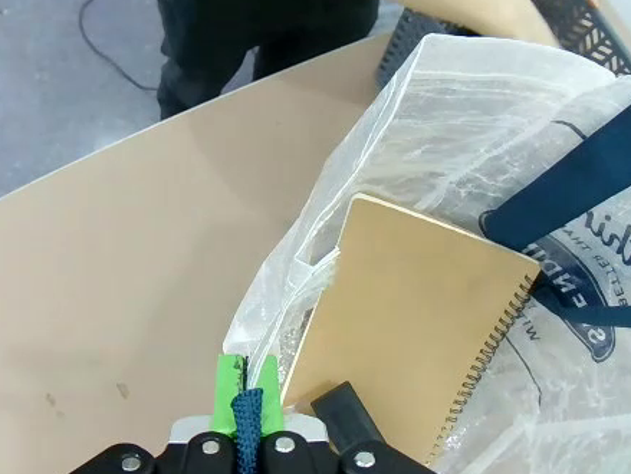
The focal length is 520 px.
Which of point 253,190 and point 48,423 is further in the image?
point 253,190

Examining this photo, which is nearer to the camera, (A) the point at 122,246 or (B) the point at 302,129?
(A) the point at 122,246

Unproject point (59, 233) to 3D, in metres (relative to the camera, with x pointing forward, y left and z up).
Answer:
(0.392, 0.209, 0.003)

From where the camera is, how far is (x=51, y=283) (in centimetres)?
38.0

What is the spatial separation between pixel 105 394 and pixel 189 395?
2.60 inches

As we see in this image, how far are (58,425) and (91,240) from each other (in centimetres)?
15.4

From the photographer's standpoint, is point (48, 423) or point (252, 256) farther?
point (252, 256)

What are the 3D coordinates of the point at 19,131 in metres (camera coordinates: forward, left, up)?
(1.255, 0.810, 0.298)

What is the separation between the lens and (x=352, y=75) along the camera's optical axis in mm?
502

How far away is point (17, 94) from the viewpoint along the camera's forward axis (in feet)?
4.205

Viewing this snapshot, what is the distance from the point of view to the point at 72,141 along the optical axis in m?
1.288

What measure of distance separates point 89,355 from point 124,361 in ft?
0.092

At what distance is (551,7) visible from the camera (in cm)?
43.0

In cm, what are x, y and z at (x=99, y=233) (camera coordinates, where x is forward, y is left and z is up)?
(40.1, 17.6, 0.3)

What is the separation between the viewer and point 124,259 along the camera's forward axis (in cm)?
40.1

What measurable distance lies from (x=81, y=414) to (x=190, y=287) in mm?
135

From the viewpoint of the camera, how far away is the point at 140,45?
55.80 inches

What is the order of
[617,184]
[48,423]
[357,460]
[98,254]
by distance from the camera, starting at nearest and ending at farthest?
[357,460] → [617,184] → [48,423] → [98,254]

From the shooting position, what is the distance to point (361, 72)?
50.5 cm

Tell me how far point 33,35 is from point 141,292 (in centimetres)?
135.4

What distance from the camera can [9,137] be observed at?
124.5 centimetres

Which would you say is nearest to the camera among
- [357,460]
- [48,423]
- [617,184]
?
[357,460]
